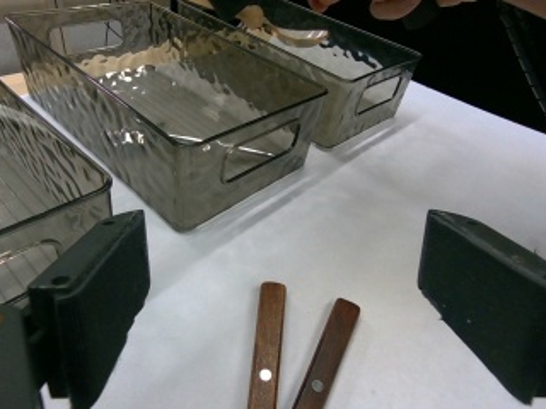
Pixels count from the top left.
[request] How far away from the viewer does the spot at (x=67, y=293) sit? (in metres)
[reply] 0.060 metres
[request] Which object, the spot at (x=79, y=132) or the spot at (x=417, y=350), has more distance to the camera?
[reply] the spot at (x=79, y=132)
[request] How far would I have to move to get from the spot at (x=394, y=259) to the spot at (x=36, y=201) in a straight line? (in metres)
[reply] 0.269 metres
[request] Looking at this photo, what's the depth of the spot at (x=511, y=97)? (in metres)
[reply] 0.622 metres
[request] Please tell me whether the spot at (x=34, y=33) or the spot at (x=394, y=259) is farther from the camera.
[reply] the spot at (x=34, y=33)
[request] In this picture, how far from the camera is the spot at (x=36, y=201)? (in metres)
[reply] 0.260 metres
